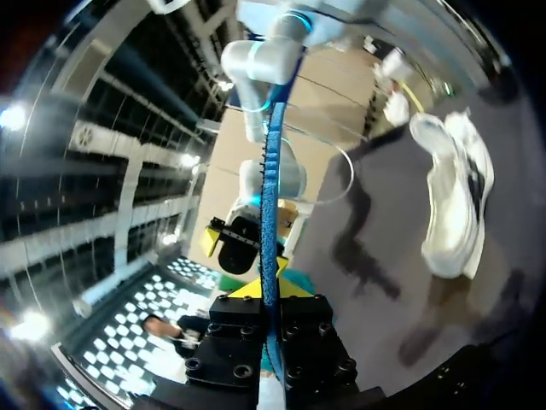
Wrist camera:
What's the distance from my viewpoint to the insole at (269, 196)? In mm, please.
It's 87mm away.
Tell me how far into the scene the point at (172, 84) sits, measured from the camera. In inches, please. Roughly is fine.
Approximately 162in.
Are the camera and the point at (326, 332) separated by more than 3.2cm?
Yes.
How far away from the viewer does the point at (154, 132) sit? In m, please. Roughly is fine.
4.70m or so.
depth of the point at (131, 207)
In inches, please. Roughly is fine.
Estimated at 183in.
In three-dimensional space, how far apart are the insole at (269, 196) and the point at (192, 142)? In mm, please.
Roughly 8187mm in a straight line.
